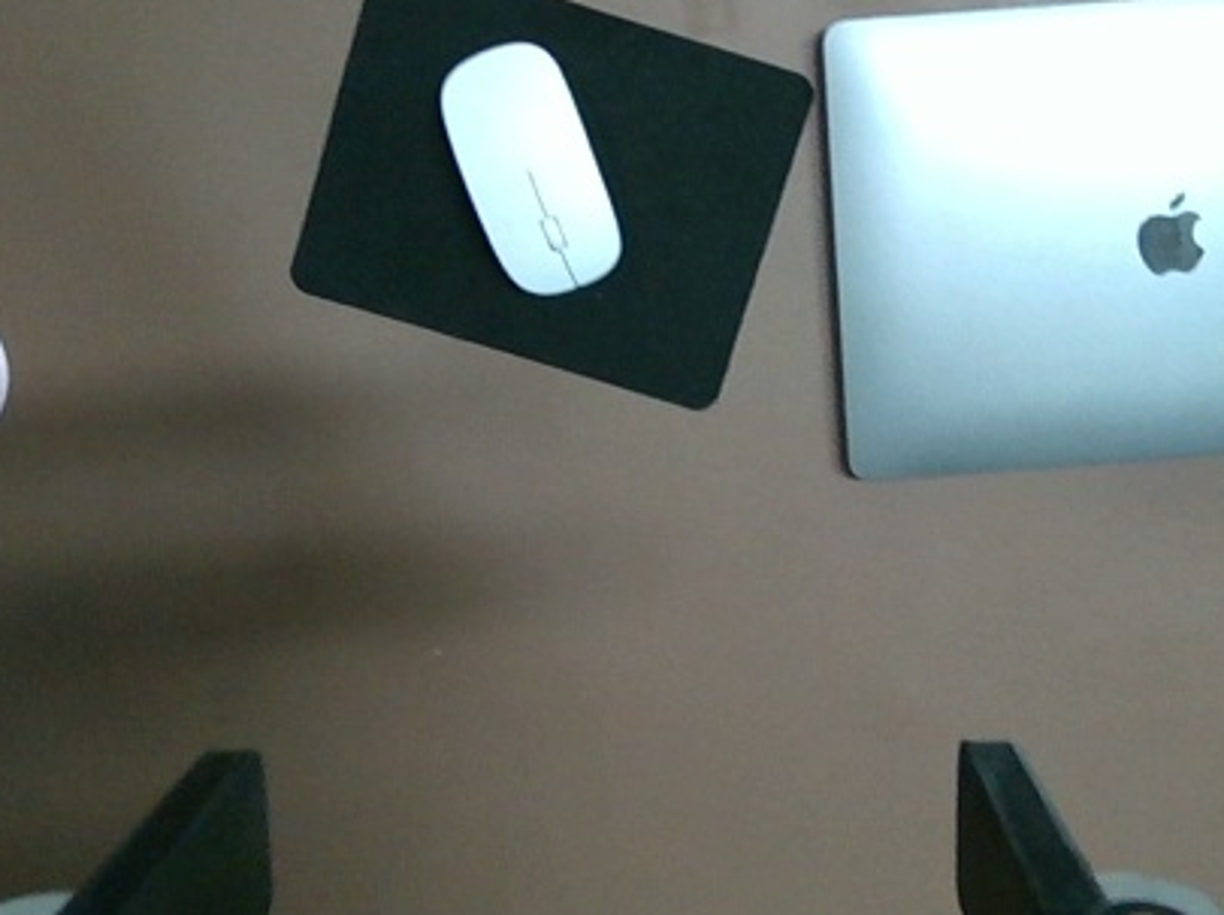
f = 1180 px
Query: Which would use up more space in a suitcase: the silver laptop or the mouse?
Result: the silver laptop
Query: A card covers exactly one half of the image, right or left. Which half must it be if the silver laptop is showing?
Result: left
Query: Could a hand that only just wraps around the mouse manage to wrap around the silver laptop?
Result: no
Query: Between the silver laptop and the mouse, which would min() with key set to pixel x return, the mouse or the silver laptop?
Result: the mouse
